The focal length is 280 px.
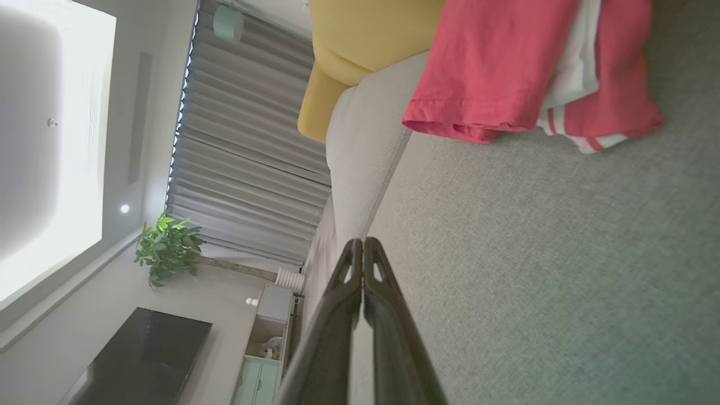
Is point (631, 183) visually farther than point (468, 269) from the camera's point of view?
No

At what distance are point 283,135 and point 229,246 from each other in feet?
5.89

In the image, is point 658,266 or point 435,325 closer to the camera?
point 658,266

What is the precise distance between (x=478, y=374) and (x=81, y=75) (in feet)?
10.79

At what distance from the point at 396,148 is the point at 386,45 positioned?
43.3cm

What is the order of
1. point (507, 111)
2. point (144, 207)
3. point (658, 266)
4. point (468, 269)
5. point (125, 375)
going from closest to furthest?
point (658, 266)
point (507, 111)
point (468, 269)
point (125, 375)
point (144, 207)

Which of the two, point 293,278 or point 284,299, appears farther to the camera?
point 293,278

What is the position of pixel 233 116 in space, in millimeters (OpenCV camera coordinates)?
(-1531, -1307, 3323)

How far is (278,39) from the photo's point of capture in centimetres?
304.9

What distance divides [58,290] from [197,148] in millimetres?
2016

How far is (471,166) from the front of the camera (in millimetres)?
220

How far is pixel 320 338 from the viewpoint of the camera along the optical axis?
6.3cm

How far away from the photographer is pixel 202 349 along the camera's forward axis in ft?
8.07

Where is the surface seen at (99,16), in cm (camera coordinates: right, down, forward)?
(-202.7, -162.2, 200.5)

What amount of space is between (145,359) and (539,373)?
2.95 metres

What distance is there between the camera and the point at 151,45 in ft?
8.97

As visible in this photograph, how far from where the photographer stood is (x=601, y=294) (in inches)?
4.55

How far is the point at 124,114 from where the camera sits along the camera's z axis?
8.978 feet

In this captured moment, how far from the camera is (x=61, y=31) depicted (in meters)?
1.79

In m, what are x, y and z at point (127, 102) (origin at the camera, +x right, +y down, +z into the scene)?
(-2.358, -1.246, 2.721)

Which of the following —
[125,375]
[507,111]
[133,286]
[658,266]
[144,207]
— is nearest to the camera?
[658,266]

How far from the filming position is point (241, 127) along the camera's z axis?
3.39m

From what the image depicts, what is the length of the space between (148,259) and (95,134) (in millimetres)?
1356
